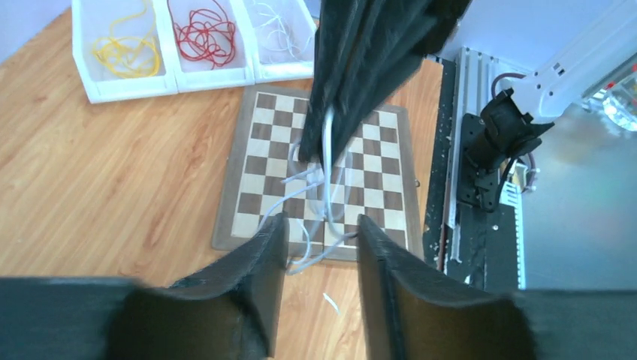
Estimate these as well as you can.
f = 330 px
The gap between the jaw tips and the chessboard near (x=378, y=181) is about 360 millimetres.
